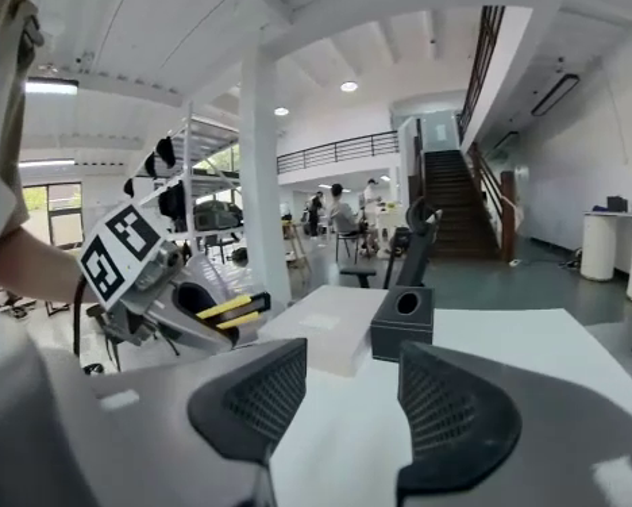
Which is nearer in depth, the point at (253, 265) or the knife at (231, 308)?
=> knife at (231, 308)
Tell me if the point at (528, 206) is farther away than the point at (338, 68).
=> nope
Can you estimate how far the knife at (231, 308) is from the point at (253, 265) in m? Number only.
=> 1.56
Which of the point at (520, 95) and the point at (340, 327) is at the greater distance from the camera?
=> point at (520, 95)
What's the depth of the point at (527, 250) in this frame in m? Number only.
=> 2.29
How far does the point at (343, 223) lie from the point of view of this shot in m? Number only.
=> 3.00
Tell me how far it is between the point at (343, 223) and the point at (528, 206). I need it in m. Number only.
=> 4.15
